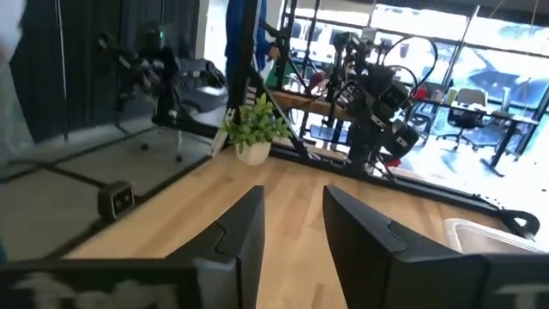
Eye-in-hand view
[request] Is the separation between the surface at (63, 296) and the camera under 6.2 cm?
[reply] Yep.
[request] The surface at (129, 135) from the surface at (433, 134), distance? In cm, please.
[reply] 380.8 cm.
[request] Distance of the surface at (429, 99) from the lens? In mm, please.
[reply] 3635 mm.
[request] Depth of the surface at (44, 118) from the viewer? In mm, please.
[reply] 2422 mm.
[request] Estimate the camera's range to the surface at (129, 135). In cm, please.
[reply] 311.1 cm.
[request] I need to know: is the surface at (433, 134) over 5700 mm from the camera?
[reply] Nope.
